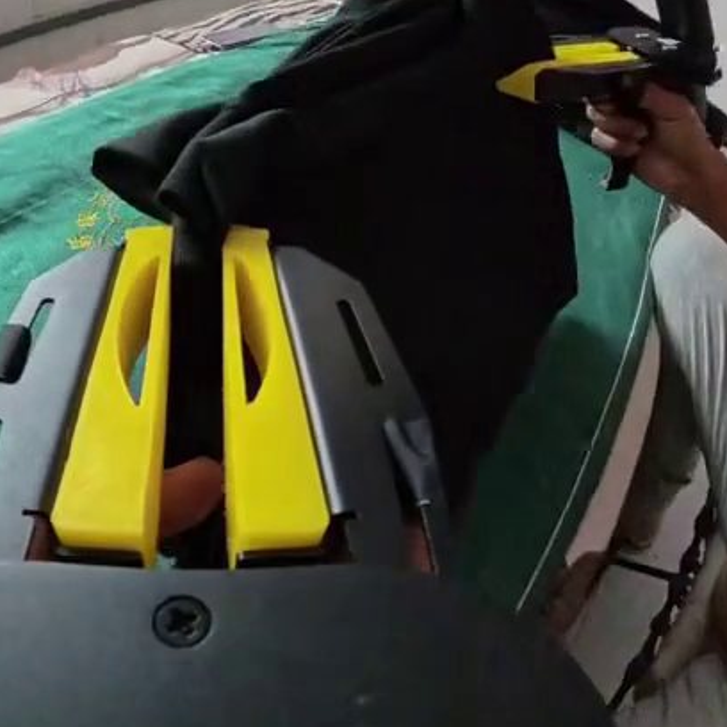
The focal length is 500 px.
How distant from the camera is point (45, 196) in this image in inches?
19.97

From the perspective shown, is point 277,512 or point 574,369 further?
point 574,369

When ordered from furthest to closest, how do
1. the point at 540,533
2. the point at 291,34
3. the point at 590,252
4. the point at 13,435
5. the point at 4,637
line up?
the point at 291,34 > the point at 590,252 > the point at 540,533 > the point at 13,435 > the point at 4,637

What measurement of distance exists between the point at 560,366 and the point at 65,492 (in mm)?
508

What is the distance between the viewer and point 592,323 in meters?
0.558

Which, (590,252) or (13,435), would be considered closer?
(13,435)

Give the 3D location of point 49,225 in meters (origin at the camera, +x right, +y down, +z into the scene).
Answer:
(-0.360, -0.151, 0.487)

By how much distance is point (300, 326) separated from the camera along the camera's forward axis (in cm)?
9.5

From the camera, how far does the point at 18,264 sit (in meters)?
0.442

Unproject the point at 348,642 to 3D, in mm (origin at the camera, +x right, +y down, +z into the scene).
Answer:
(0, 32, 56)

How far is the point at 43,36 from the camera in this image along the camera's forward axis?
110.7 cm

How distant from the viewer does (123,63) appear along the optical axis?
0.773m

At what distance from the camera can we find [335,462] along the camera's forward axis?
0.079 metres

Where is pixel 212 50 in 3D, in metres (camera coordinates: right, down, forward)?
(-0.277, -0.628, 0.849)

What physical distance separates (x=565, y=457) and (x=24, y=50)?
5.560 feet

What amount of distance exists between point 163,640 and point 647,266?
740mm

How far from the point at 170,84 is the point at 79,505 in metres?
0.851

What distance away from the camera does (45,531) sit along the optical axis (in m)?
0.061

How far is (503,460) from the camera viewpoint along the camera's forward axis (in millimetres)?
434

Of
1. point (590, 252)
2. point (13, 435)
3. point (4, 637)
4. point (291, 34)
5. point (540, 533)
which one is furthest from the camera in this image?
point (291, 34)

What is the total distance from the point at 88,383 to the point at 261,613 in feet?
0.153

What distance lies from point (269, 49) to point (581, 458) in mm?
890
